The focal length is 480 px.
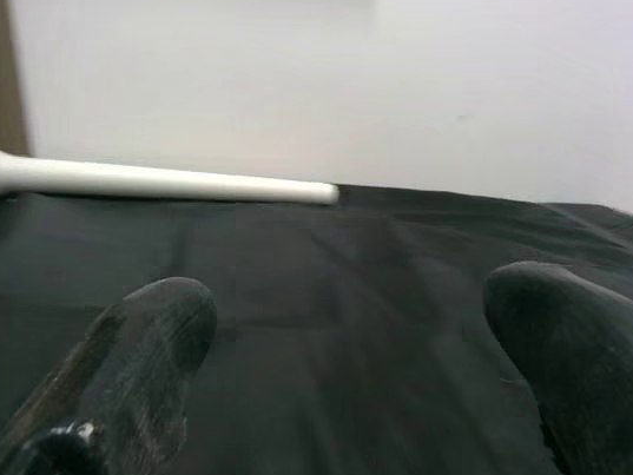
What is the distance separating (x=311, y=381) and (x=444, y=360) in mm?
77

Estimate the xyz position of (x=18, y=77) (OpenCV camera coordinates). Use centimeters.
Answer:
(-34.5, -18.6, 54.6)

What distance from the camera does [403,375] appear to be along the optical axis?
0.797ft

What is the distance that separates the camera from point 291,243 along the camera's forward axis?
16.83 inches

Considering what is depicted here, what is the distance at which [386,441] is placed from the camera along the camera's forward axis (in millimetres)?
197

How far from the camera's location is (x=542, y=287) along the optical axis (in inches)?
3.39

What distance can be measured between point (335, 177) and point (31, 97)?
1.238 feet

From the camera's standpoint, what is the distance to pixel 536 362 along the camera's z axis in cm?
8.4

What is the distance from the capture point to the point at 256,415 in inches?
8.11

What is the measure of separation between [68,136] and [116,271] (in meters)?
0.315

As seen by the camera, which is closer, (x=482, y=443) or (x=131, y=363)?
(x=131, y=363)

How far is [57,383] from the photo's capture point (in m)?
0.062

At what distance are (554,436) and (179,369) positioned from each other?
0.063 m

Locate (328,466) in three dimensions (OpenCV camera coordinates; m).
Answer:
(0.004, 0.088, 0.182)

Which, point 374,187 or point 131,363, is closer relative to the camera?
point 131,363

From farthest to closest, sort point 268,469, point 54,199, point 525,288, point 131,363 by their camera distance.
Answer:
point 54,199 → point 268,469 → point 525,288 → point 131,363

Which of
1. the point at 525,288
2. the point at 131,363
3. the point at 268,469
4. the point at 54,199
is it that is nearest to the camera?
the point at 131,363

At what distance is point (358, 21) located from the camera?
0.558 metres

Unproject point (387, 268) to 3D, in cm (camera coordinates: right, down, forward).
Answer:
(5.7, 2.4, 38.6)

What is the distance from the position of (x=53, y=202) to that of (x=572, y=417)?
528mm

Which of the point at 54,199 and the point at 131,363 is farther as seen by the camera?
the point at 54,199

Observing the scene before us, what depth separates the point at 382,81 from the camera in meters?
0.592

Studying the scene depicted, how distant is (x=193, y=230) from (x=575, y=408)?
0.405 meters
